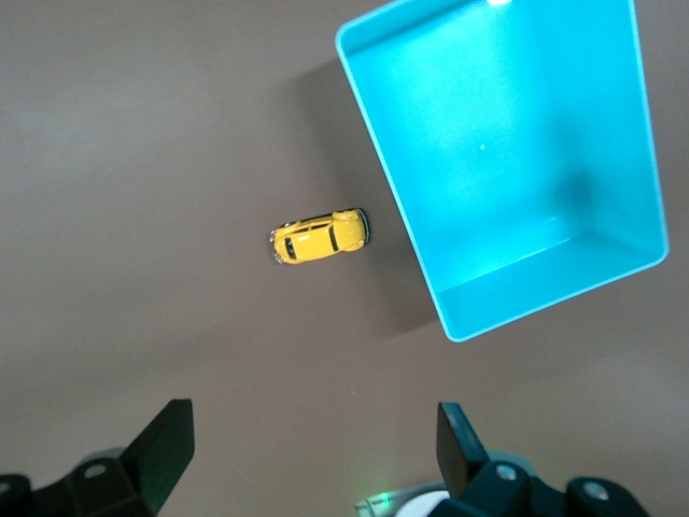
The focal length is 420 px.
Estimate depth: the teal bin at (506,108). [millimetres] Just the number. 466
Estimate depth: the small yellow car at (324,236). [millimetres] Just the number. 467
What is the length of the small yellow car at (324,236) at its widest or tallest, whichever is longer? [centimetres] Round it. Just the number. 11
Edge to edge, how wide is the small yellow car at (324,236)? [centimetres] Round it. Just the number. 4
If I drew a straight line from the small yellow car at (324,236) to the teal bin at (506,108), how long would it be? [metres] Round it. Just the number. 0.25
